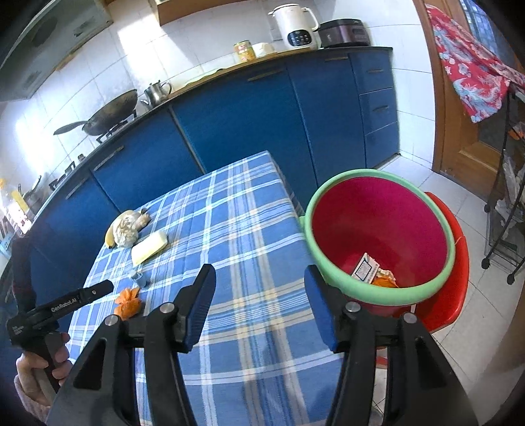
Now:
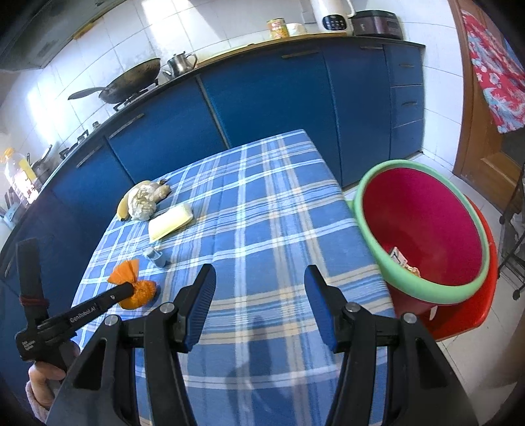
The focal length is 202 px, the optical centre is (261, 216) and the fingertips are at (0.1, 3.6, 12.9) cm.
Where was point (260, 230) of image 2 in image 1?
[221, 250]
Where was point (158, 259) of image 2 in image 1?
[140, 280]
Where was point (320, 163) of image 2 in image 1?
[277, 183]
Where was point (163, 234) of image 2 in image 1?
[144, 258]
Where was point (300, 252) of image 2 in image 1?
[252, 267]
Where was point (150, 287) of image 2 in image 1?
[133, 304]
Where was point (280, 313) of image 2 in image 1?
[234, 319]
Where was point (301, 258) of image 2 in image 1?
[253, 272]
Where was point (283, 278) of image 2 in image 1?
[237, 290]
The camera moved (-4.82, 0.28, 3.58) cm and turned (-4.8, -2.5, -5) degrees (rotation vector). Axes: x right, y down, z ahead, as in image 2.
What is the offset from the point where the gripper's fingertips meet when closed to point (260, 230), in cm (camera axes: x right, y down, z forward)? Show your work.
Match in image 1: (221, 250)
Lens distortion: small
Corrected for the turn = (221, 250) rotated by (4.8, 2.5, 5) degrees = (228, 229)
Parallax in x = 228 - 260 = -32 px
Pixels from centre = 228 - 261 = -33 px
Depth = (focal length * move right - pixels from centre * move ahead) / parallax = (202 * (-4.82) - (-33) * 3.58) / (-32) = (-973.64 - (-118.14)) / (-32) = -855.5 / (-32) = 26.7 cm
Right of the camera = (x - centre x) * depth / focal length = (260 - 261) * 26.7 / 202 = -0.1 cm
Down from the camera = (y - centre y) * depth / focal length = (230 - 216) * 26.7 / 202 = 1.9 cm
From the fingertips = (right, down, depth) - fingertips = (-0.1, 1.9, 26.7) - (0.1, 3.6, 12.9) = (-0.2, -1.7, 13.8) cm
Between the fingers? no
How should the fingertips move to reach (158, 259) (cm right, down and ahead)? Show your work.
Match in image 1: (140, 280)
Lens distortion: too large to triangulate
Depth by eye: about 26.0 cm
Right of the camera: about -14.8 cm
Down from the camera: about 6.1 cm
From the fingertips = (right, down, depth) - fingertips = (-14.8, 6.1, 26.0) - (0.1, 3.6, 12.9) = (-14.9, 2.5, 13.1) cm
Between the fingers? no
